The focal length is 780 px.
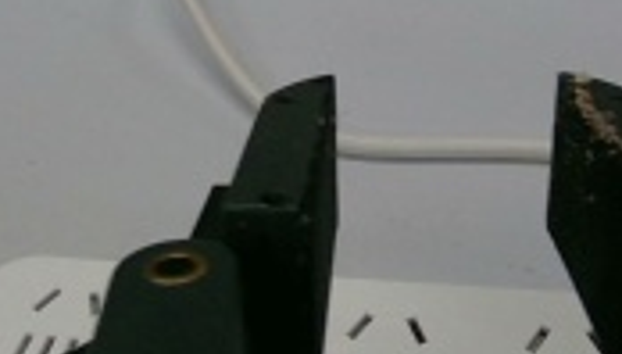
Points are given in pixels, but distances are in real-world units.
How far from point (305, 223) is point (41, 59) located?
300 millimetres

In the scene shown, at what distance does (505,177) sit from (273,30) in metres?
0.13

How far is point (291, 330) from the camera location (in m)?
0.08

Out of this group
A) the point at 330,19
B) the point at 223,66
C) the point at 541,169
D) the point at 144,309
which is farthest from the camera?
the point at 330,19

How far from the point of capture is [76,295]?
207 mm

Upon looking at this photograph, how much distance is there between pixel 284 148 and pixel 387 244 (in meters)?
0.16

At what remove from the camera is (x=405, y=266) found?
0.770 ft

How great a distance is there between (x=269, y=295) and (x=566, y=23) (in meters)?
0.26

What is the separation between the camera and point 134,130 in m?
0.30

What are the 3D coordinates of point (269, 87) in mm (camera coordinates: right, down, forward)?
(-16, -36, 307)

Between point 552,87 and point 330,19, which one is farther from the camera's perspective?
point 330,19

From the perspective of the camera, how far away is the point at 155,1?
36.8cm

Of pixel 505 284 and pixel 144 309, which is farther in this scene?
pixel 505 284

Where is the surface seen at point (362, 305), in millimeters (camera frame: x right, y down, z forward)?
(13, 31, 189)

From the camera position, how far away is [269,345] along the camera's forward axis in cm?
8.1

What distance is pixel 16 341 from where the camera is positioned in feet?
0.65

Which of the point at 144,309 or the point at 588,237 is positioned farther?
the point at 588,237

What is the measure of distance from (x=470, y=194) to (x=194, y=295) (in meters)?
0.19

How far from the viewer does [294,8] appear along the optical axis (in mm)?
347

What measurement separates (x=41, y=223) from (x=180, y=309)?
22.0 cm

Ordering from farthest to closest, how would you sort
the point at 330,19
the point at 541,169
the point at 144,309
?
the point at 330,19 → the point at 541,169 → the point at 144,309

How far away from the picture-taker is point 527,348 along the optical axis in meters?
0.17

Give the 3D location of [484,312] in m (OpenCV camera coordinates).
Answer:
(0.041, 0.032, 0.182)
